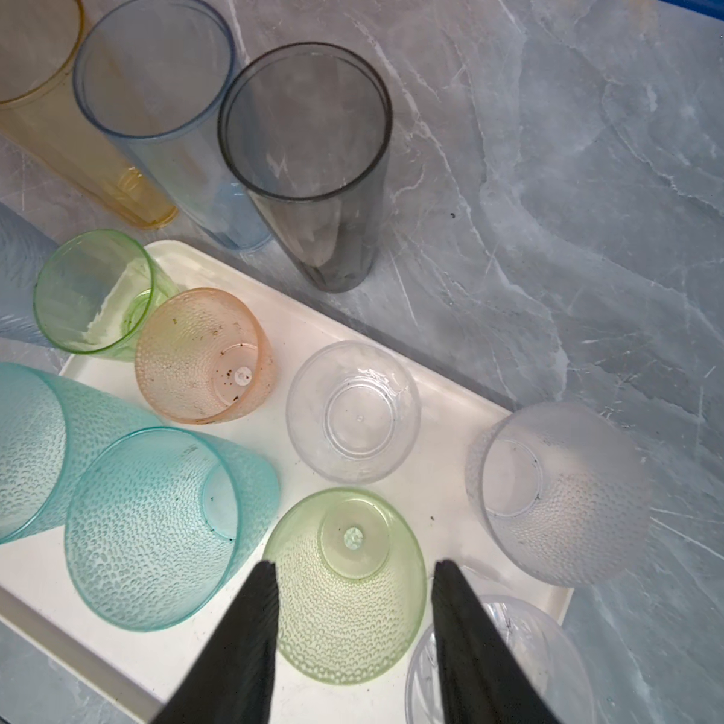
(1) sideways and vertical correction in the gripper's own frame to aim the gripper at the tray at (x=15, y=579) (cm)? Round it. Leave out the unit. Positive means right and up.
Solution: (-24, -18)
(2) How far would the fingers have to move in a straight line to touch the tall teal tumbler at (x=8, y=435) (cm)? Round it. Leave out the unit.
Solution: 19
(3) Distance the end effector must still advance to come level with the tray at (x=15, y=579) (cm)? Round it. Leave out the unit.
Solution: 13
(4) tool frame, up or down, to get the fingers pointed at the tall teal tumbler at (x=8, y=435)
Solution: down
